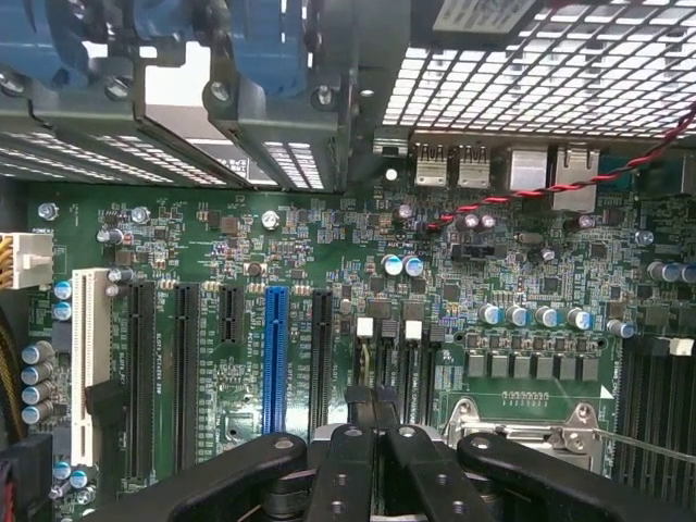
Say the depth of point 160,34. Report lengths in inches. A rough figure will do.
It's about 3 inches away.
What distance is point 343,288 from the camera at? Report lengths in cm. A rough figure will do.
Roughly 20 centimetres from the viewpoint.
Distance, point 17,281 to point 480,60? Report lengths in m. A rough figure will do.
roughly 0.19 metres
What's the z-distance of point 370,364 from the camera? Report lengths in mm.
It's roughly 197 millimetres from the lens.
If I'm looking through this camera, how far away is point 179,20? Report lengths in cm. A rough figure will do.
8 centimetres.
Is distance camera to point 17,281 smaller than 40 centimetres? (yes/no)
Yes
